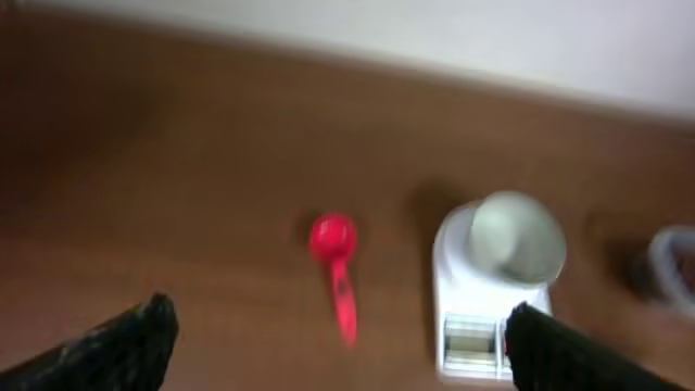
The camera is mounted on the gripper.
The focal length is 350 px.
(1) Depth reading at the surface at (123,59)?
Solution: Roughly 22.6 inches
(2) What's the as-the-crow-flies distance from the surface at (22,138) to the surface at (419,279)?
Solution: Roughly 22.9 inches
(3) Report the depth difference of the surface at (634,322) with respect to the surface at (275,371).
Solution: Roughly 3.7 inches
